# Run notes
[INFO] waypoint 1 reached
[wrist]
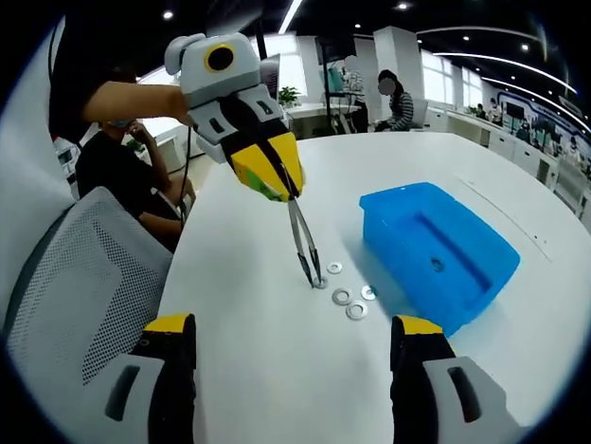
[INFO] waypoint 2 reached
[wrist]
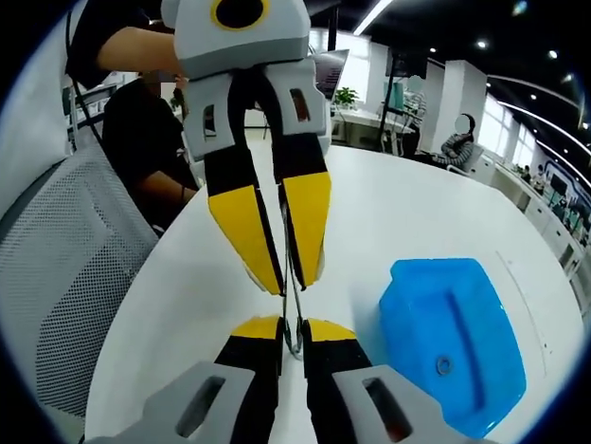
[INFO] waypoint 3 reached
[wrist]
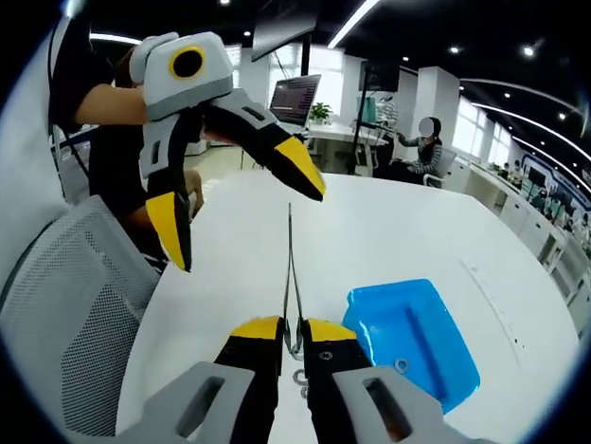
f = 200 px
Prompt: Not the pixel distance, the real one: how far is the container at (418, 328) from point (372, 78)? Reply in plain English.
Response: About 196.7 cm.

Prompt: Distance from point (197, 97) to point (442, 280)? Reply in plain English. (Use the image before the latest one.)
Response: Approximately 25.5 cm.

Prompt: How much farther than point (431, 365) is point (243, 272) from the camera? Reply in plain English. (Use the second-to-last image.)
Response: Something like 8.5 cm.

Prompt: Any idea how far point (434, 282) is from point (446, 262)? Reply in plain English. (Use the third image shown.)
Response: Approximately 8.9 cm.

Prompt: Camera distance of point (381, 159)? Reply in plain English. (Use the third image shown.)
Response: Roughly 219.1 cm from the viewpoint.

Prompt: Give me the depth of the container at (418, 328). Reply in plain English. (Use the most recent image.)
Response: Somewhere near 20.1 cm.

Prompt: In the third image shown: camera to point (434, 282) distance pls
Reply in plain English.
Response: Looks like 27.5 cm.

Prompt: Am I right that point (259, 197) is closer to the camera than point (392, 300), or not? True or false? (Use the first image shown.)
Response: False

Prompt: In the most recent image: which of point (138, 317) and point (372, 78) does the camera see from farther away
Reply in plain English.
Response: Point (372, 78), by depth.

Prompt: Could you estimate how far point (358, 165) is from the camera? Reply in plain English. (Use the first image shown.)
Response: 42.7 cm or so.

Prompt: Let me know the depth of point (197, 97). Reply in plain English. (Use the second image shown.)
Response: I'd say 8.7 cm.

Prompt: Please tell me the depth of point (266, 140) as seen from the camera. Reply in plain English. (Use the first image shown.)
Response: Close to 14.0 cm.

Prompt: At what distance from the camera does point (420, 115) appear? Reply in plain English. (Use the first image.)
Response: Estimated at 162.4 cm.

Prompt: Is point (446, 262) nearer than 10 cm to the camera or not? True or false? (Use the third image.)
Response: False

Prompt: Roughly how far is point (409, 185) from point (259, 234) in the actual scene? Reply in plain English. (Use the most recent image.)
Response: 64.5 cm

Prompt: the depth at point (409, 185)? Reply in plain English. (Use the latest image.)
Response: Looks like 69.8 cm.

